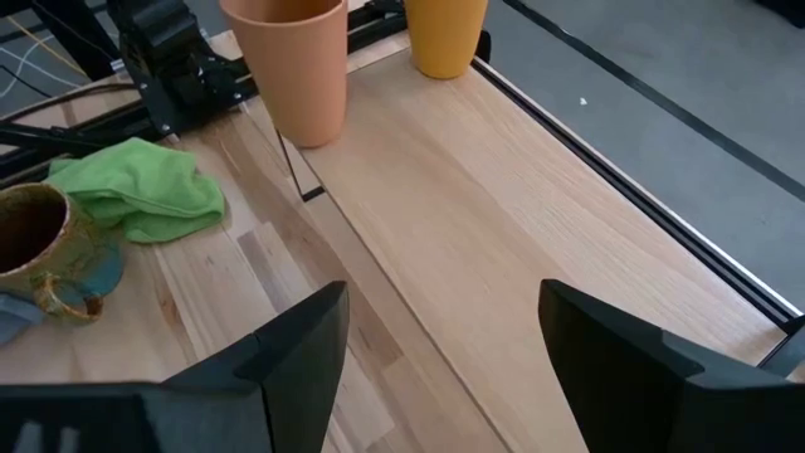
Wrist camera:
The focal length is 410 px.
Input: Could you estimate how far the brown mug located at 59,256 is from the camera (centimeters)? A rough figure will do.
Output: Roughly 38cm.
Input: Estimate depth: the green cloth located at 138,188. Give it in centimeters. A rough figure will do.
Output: Roughly 50cm.
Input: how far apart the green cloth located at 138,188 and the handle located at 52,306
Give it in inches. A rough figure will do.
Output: Roughly 7in.
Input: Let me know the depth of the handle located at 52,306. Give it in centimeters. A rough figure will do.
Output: Roughly 37cm.
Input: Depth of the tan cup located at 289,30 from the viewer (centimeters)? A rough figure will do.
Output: Roughly 26cm.
